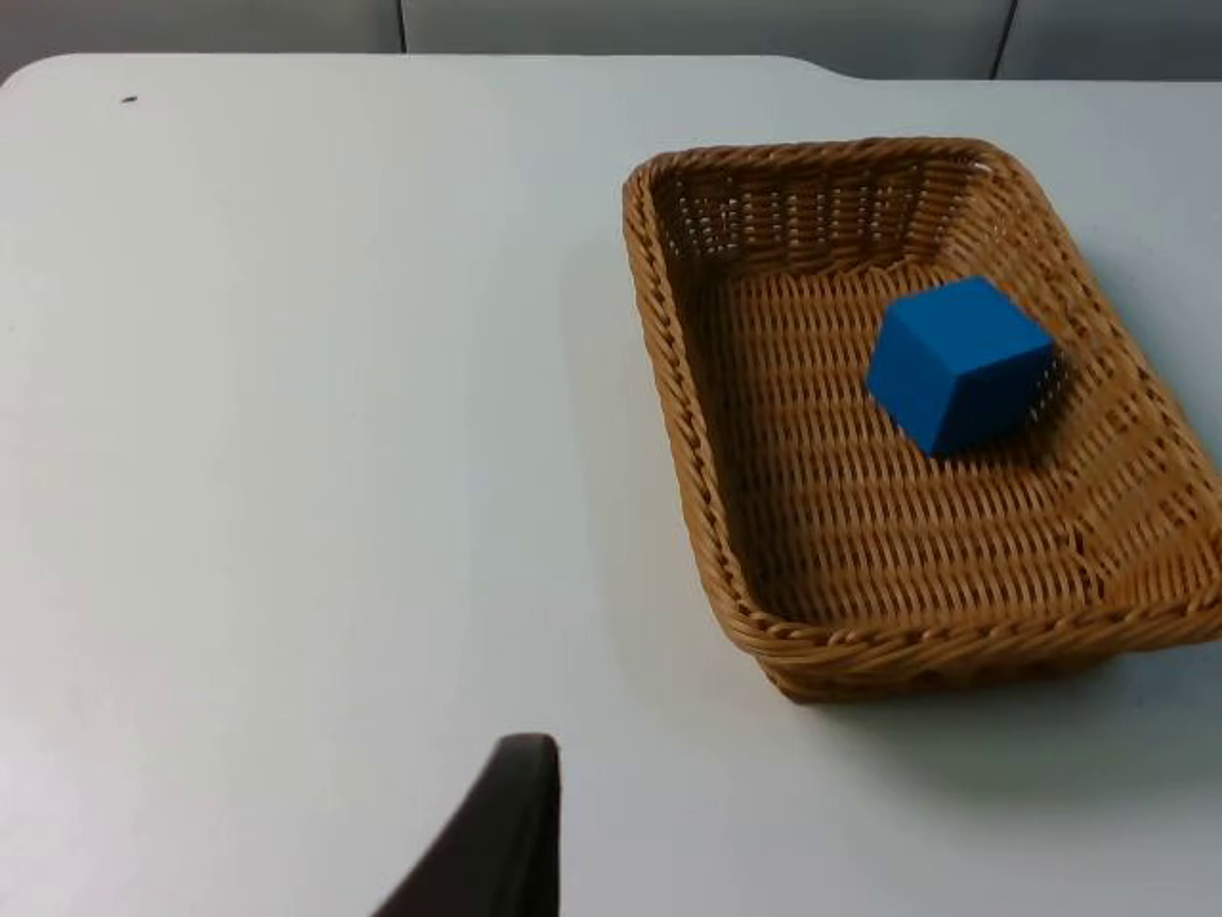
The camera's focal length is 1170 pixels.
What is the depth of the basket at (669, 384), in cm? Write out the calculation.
True size ≈ 19.8 cm
Opposite edges: (673, 449), (1140, 357)
Apparent size = √((1140 − 673)² + (449 − 357)²) = 476 px
Distance = focal length × true size ÷ apparent size = 1170 × 19.8 ÷ 476 = 48.7 cm
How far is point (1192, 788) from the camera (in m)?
0.434
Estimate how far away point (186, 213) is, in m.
0.639
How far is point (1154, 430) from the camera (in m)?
0.462
